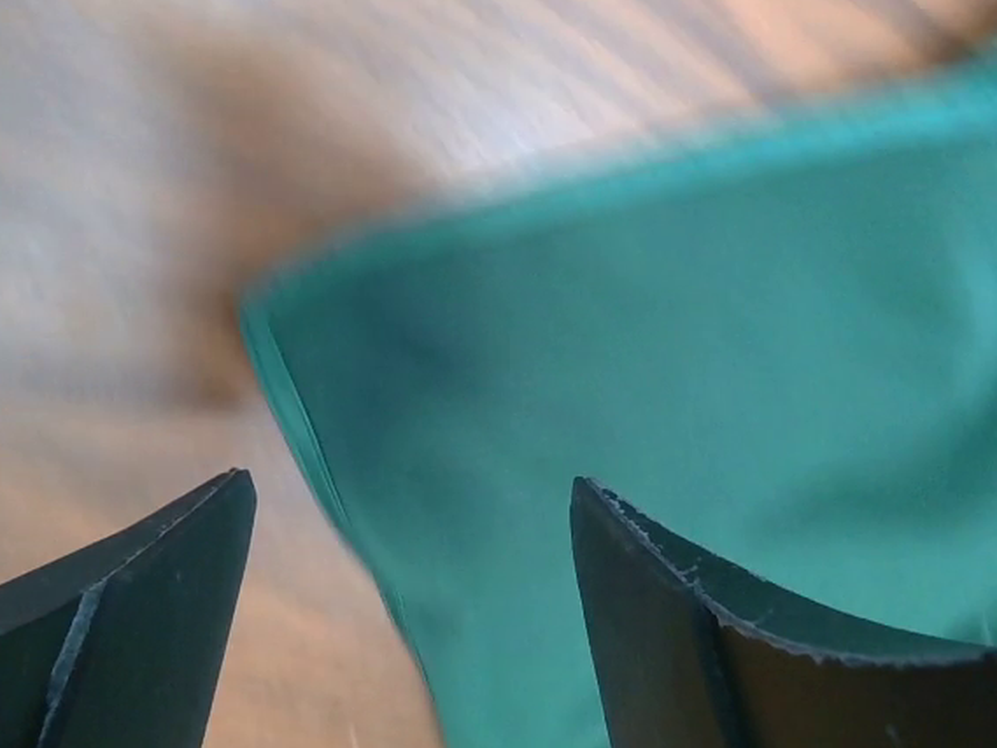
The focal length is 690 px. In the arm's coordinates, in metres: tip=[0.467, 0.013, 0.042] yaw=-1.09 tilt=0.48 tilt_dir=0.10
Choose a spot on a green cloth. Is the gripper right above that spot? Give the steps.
Green cloth: at (738, 330)
Spot straight below the gripper: (391, 427)
Gap right in the image ~ 0.096 m
Gap up in the image ~ 0.021 m
Image right, in the arm's axes = (cos(yaw), sin(yaw)) = (cos(-1.09), sin(-1.09)) = (0.462, -0.887)
Image up, in the arm's axes = (-sin(yaw), cos(yaw)) = (0.887, 0.462)
Move = gap right * image right + gap up * image up = 0.096 * (0.462, -0.887) + 0.021 * (0.887, 0.462) = (0.063, -0.075) m
New position = tip + move = (0.467, 0.013) + (0.063, -0.075) = (0.530, -0.062) m
Length of the move = sqrt(0.063**2 + (-0.075)**2) = 0.098 m
Lined up (within 0.02 m)? 0.098 >= 0.02, so no
